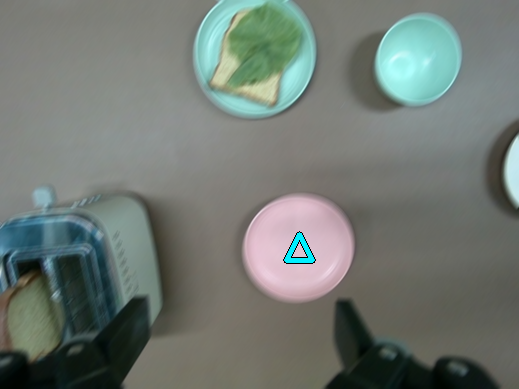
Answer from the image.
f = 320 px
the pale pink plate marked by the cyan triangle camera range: 0.59 meters
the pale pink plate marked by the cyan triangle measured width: 0.20 meters
